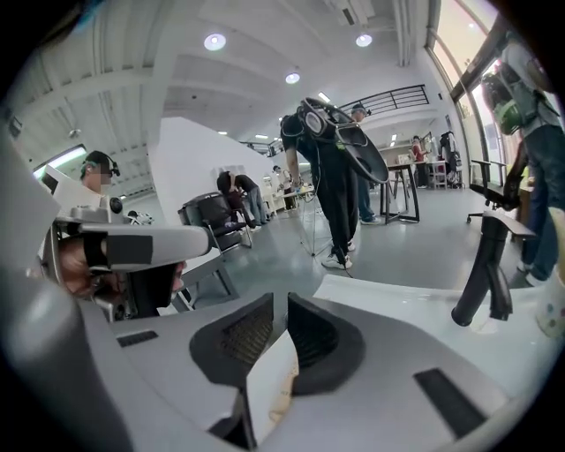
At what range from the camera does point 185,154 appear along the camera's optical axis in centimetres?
258.2

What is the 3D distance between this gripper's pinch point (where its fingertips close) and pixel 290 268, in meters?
1.208

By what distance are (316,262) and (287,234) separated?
1099 millimetres

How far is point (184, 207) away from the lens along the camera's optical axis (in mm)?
2074

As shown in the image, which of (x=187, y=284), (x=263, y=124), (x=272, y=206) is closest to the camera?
(x=187, y=284)

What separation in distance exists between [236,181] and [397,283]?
11.561 feet

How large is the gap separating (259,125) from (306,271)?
27.407ft

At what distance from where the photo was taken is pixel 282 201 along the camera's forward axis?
16.855 ft

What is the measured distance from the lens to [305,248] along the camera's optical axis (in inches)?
62.67

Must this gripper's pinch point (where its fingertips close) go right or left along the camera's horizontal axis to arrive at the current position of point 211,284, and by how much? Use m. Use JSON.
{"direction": "left", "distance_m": 0.628}

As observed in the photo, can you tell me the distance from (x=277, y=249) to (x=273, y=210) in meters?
2.832

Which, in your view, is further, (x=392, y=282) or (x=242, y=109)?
(x=242, y=109)

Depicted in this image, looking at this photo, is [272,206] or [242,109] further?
[242,109]

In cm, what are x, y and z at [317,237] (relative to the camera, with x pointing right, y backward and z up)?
(47.6, -176.9, -11.8)

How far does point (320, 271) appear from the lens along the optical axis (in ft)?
3.575

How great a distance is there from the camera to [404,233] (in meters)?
1.158

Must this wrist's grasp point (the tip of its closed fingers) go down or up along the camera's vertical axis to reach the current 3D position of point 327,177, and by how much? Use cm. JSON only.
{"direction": "up", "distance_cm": 40.6}

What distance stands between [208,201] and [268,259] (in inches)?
54.25

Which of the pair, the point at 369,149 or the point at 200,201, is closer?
the point at 369,149

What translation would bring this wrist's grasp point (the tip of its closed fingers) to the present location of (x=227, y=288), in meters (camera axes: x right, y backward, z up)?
(-0.363, -0.710, -0.344)

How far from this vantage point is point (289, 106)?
5.104 meters

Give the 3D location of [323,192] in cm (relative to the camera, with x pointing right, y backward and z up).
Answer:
(28.9, -89.0, 26.1)

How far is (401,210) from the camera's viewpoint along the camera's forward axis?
5.678ft

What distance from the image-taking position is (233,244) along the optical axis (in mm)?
2332

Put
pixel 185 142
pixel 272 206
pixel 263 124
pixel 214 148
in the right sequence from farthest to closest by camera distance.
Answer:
1. pixel 263 124
2. pixel 272 206
3. pixel 214 148
4. pixel 185 142

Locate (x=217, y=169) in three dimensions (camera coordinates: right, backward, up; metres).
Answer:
(-1.743, -3.202, 1.625)

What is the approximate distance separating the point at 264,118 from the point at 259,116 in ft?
0.939
